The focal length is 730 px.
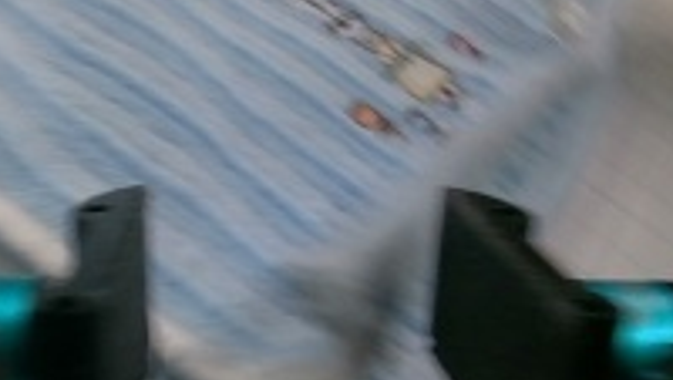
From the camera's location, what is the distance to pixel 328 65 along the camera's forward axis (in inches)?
8.61

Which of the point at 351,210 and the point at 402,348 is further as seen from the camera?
the point at 351,210

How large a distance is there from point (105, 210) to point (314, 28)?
151 millimetres

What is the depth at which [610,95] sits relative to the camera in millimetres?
290

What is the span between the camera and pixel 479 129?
22.8 centimetres

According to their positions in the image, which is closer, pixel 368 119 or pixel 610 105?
pixel 368 119

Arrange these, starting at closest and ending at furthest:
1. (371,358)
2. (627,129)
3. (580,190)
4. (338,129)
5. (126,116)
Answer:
(371,358) < (126,116) < (338,129) < (580,190) < (627,129)

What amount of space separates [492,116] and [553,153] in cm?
2.4

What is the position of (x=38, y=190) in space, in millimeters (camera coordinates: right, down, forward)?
(-61, 0, 144)

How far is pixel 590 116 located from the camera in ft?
0.893

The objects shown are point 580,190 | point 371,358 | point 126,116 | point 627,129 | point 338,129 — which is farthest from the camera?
point 627,129

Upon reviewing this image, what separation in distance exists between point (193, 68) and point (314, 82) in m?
0.036

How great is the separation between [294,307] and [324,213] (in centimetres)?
3.2

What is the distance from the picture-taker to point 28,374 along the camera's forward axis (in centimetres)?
7.0

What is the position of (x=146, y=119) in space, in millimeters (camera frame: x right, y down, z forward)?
(-46, -17, 172)

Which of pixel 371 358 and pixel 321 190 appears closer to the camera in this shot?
pixel 371 358

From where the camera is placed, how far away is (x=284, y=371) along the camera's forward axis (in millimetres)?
134

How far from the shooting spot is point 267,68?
0.671 ft

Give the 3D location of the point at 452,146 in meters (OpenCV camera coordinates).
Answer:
(0.032, -0.012, 0.215)

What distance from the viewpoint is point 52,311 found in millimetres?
68

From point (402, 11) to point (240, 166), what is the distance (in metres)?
0.115

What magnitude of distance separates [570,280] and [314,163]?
0.346ft

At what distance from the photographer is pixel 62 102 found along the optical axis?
16.4 cm
